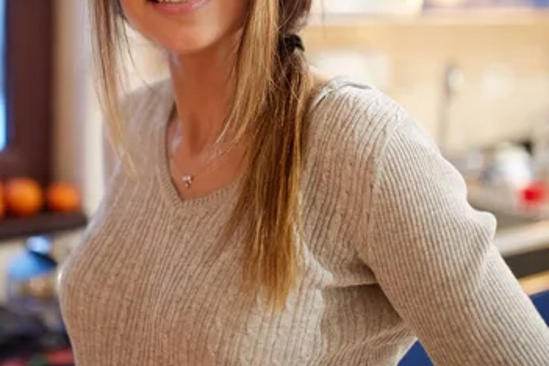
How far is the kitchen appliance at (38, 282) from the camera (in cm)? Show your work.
Edges: (41, 235), (47, 327)
True size ≈ 18.2 cm
Apparent size = √((47 − 41)² + (327 − 235)²) = 92 px
Focal length ≈ 970 px
Depth = focal length × true size / apparent size = 970 × 18.2 / 92 = 191.9 cm
